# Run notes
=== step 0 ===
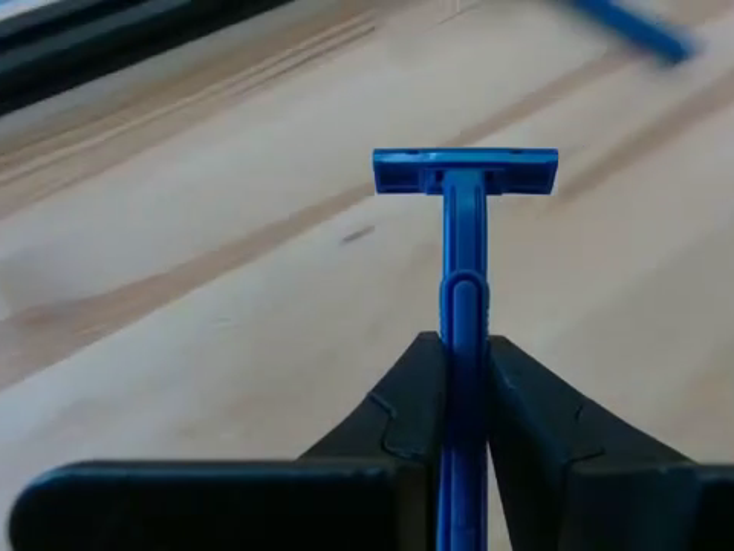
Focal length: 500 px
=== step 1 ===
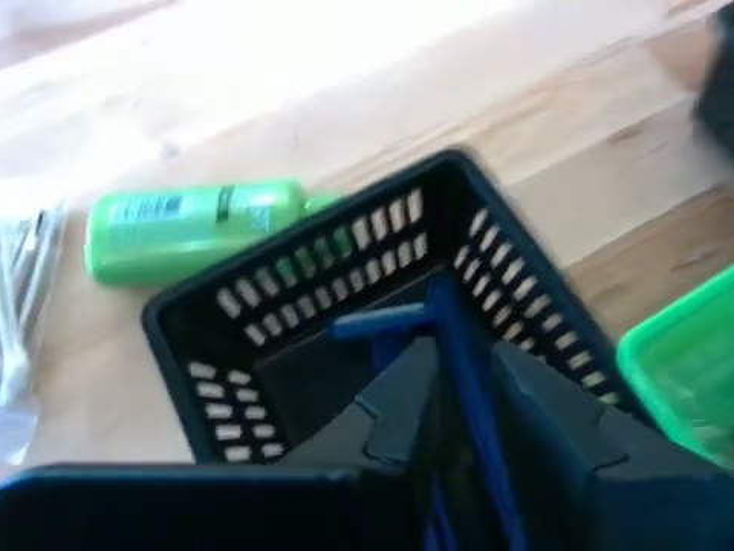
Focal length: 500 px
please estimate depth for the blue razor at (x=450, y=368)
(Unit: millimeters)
176 mm
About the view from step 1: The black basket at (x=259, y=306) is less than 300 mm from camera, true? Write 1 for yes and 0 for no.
1
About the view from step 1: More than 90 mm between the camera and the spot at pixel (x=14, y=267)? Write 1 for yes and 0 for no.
1
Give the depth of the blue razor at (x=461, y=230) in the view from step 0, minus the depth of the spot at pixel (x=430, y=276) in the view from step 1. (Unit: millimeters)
-92 mm
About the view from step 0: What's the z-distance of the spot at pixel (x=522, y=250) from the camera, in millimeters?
205 mm
